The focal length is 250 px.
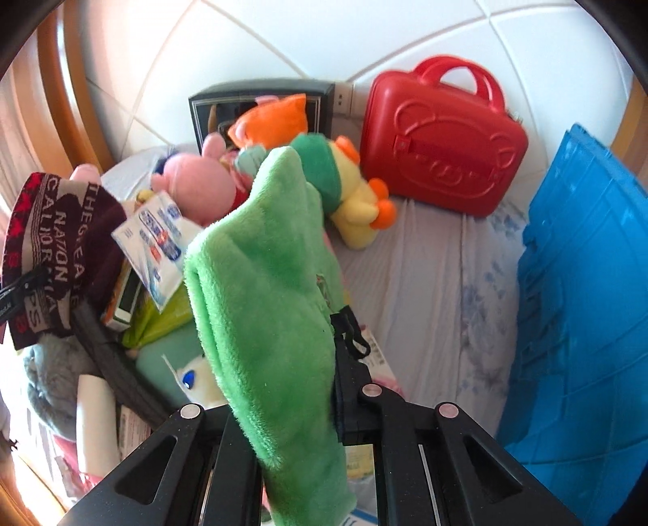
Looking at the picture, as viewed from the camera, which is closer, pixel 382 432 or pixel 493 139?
pixel 382 432

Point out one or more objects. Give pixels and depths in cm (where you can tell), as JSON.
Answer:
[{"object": "red carry case", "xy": [442, 146], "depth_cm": 32.8}, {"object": "blue crate", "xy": [583, 304]}, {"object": "bare cloth", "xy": [438, 275], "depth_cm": 35.0}]

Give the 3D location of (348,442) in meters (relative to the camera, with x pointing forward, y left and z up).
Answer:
(0.065, -0.009, -0.052)

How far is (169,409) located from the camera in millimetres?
169

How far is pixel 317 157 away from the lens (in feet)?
0.854

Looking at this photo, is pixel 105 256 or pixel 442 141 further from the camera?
pixel 442 141

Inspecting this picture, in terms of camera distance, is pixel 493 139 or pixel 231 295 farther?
pixel 493 139

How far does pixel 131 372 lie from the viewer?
170 mm

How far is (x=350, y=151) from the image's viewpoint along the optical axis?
11.16 inches

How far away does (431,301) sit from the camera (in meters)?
0.325

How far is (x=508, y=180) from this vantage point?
1.098 ft

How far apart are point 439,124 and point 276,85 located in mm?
294

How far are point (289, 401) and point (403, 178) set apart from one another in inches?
16.68

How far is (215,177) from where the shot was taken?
9.25 inches

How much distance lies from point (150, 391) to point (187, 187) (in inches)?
7.75

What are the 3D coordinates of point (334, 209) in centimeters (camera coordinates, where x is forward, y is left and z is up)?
(30.3, -1.9, 8.3)

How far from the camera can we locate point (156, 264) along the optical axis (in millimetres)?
172

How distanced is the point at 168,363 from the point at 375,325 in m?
0.236
